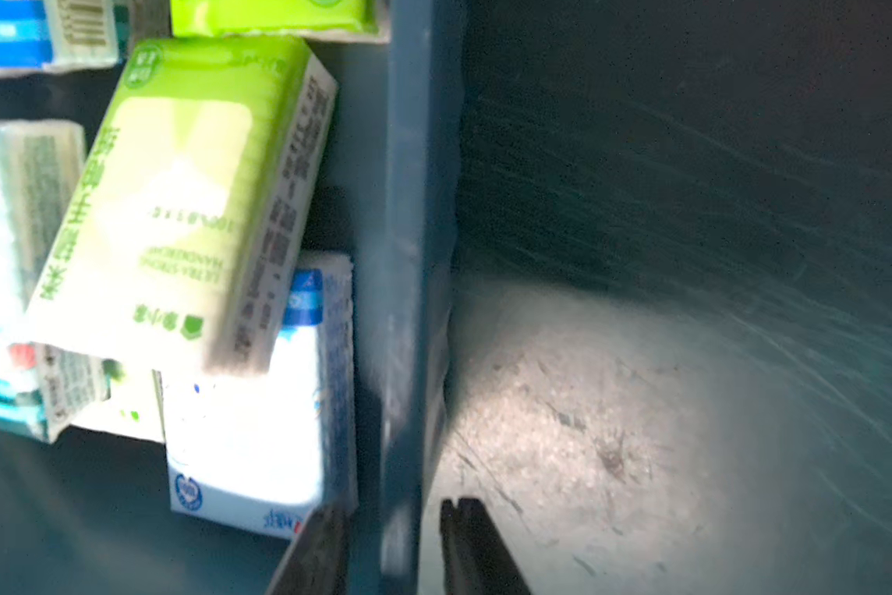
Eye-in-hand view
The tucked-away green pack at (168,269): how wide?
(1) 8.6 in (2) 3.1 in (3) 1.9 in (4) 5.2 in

(3)

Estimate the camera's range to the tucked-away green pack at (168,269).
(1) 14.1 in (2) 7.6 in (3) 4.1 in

(3)

